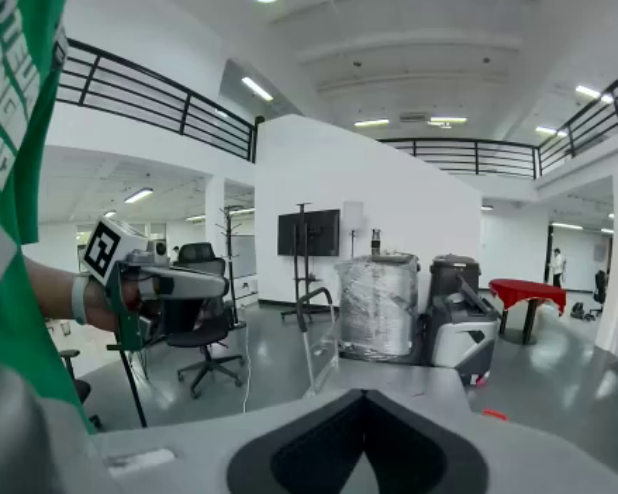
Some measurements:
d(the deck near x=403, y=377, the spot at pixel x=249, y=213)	572 cm
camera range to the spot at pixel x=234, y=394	151 cm
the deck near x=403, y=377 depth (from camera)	126 cm
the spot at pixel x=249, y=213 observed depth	614 cm
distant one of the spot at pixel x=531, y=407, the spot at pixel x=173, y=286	the spot at pixel x=531, y=407
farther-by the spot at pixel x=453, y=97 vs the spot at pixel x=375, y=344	329 cm
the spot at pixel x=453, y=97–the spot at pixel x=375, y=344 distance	723 cm
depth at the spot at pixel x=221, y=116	383 cm
